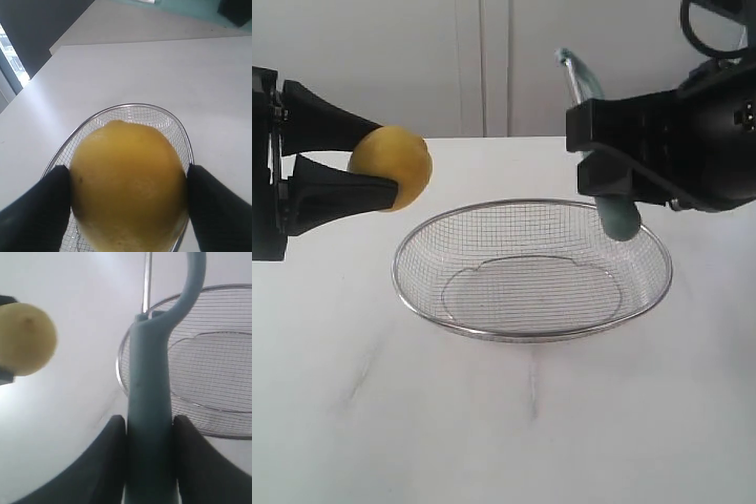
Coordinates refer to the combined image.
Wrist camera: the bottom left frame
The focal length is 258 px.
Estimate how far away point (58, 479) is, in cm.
6.6
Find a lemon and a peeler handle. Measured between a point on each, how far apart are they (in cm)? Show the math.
Lemon: at (18, 338), depth ≈ 19.6 cm
Peeler handle: at (149, 409), depth ≈ 10.4 cm
Offset in the image plane ≈ 10.5 cm
Depth offset = 19.6 - 10.4 = 9.2 cm
Straight-line distance = √(offset in the image plane² + depth offset²) = √(10.5² + 9.2²) = 14.0 cm
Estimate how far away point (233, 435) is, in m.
0.288
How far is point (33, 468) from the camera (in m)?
0.457
